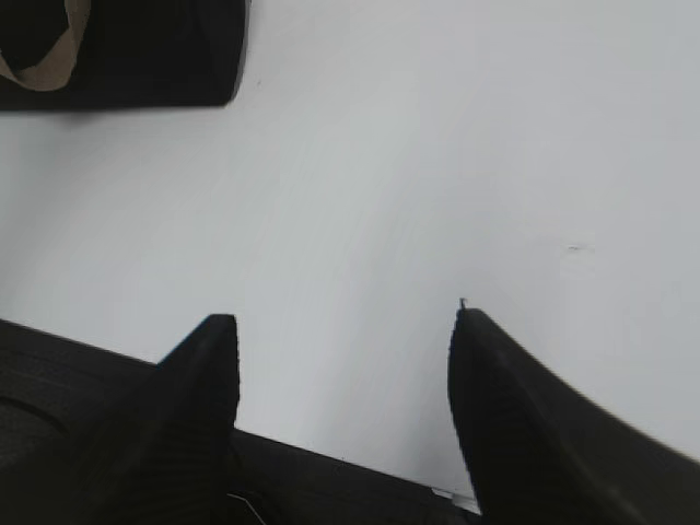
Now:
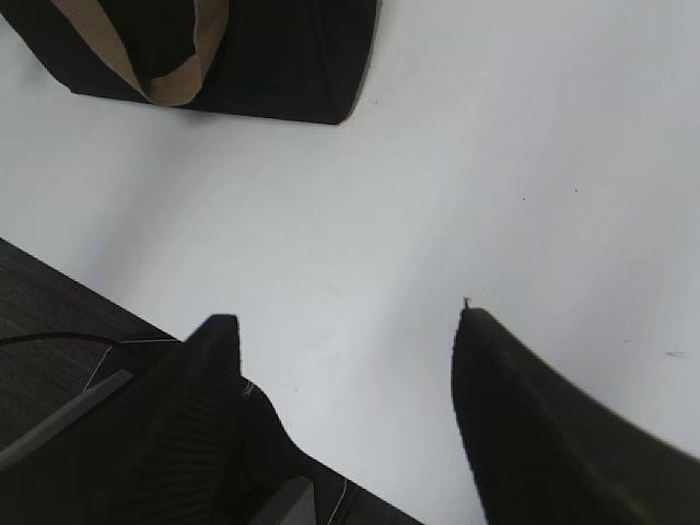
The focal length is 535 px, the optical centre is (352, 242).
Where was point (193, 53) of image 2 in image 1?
[65, 27]
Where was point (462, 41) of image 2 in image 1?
[325, 29]
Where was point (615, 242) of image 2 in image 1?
[493, 167]
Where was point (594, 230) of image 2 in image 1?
[473, 161]
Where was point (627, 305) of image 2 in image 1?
[517, 217]
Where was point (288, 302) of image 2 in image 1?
[193, 276]
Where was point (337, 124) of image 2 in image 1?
[222, 105]
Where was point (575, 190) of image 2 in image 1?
[449, 132]
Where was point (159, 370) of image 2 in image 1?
on the gripper
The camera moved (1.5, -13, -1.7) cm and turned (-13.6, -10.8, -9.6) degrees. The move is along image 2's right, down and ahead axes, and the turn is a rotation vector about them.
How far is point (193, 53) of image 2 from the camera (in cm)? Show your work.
Match in image 1: (65, 27)
Lens distortion: small
Without the rotation = (65, 27) rotated by (13.6, 10.8, 9.6) degrees = (206, -156)
Parallax in y = -156 - 53 = -209 px
Pixels from centre = -156 - 242 = -398 px
Depth = (focal length · move down - pixels from centre · move ahead) / parallax = (535 · (-13) - (-398) · (-1.7)) / (-209) = (-6955 - 676.6) / (-209) = -7631.6 / (-209) = 36.5 cm
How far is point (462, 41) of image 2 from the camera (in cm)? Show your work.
Match in image 1: (325, 29)
Lens distortion: small
Without the rotation = (325, 29) rotated by (13.6, 10.8, 9.6) degrees = (483, -134)
Parallax in y = -134 - 41 = -175 px
Pixels from centre = -134 - 242 = -376 px
Depth = (focal length · move down - pixels from centre · move ahead) / parallax = (535 · (-13) - (-376) · (-1.7)) / (-175) = (-6955 - 639.2) / (-175) = -7594.2 / (-175) = 43.4 cm
